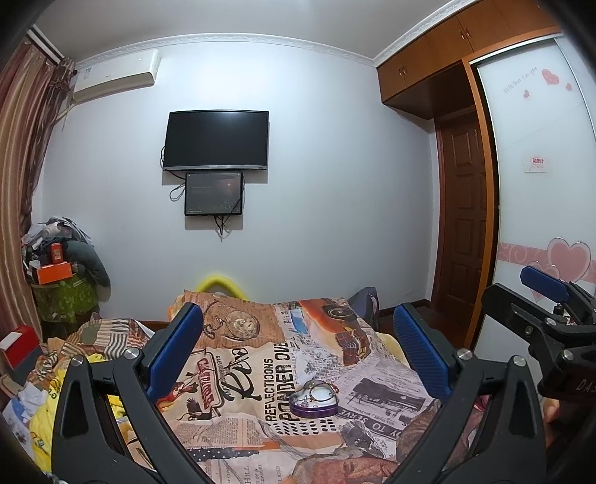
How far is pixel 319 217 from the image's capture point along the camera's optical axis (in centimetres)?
172.7

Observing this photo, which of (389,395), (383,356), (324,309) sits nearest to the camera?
(389,395)

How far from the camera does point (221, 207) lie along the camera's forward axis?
56.62 inches

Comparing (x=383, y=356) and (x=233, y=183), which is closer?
(x=383, y=356)

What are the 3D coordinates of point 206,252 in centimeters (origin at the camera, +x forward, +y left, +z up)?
(151.2, 64.8, -8.7)

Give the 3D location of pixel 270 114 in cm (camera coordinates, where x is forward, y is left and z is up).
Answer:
(152.9, 21.1, 94.1)

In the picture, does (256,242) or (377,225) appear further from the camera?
(377,225)

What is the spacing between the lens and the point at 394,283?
6.669 feet

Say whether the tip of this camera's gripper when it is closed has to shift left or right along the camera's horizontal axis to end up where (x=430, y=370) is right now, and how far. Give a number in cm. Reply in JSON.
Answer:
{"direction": "right", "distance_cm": 5.6}

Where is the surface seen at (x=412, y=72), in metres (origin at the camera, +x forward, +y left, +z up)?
(1.294, -0.914, 1.341)

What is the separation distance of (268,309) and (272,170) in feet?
3.28

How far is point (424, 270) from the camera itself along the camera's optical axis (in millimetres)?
2149

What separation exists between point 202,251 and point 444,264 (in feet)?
7.16

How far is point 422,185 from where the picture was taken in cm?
201.4

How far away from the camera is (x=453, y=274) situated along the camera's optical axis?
5.991 feet

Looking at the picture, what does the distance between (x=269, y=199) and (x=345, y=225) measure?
63.6 centimetres

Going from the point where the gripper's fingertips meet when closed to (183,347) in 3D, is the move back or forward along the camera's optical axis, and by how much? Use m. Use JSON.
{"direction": "back", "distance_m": 0.041}

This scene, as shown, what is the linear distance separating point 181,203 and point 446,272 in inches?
94.34

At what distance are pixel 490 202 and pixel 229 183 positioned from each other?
1.61 meters

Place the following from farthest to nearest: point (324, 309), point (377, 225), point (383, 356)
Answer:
point (377, 225) → point (324, 309) → point (383, 356)

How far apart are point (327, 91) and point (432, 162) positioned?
1.31 m

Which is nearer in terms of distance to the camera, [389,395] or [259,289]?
[389,395]

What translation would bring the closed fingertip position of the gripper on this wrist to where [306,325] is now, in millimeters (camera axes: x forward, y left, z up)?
(756, -30, -316)

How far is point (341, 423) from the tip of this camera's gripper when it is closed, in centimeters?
38.6

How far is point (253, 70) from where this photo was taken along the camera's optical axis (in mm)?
1436

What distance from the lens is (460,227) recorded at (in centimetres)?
175.1

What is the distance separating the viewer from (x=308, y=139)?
163.4 cm
